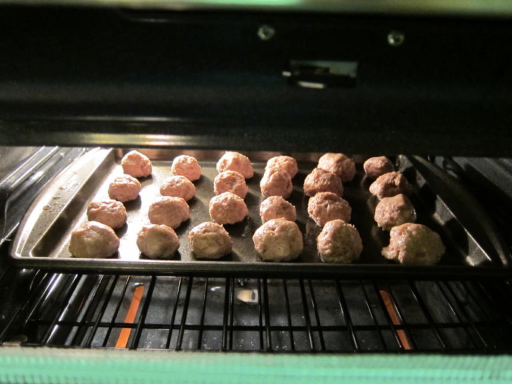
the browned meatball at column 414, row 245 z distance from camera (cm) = 44.3
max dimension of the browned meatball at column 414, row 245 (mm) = 50
